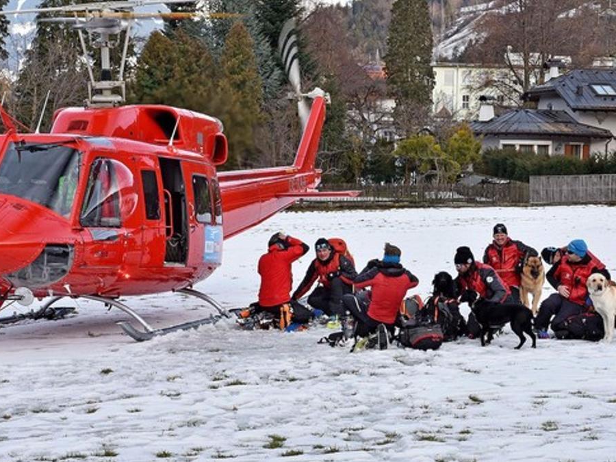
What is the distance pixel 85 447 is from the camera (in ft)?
22.3

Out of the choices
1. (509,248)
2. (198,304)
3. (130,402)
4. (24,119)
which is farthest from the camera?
(24,119)

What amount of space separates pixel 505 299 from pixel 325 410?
4.02m

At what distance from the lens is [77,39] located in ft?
149

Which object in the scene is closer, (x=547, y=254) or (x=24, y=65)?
(x=547, y=254)

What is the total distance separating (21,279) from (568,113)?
58.1 meters

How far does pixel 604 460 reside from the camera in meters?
6.18

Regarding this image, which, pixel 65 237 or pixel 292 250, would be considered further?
pixel 292 250

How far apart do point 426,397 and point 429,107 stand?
6364 cm

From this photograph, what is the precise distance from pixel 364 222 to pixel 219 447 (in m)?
26.0

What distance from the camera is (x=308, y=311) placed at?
42.5 ft

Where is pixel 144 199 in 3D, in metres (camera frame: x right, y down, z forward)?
(-1.86, -0.36, 12.05)

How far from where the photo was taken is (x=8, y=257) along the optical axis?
10.5 m

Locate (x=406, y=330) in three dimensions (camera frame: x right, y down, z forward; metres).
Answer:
(1.01, 1.02, 10.91)

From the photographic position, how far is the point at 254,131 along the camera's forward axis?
17.3 m

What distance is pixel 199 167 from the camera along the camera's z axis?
43.9 feet

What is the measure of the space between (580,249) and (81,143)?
18.3ft

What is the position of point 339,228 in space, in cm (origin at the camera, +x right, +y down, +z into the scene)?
(89, -6, 3014)

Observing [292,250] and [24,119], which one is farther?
[24,119]

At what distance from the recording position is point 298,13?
41347mm

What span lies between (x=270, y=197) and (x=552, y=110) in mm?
52392

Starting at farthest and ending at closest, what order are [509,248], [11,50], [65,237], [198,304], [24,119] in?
[11,50], [24,119], [198,304], [509,248], [65,237]

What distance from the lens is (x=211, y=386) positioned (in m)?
9.01
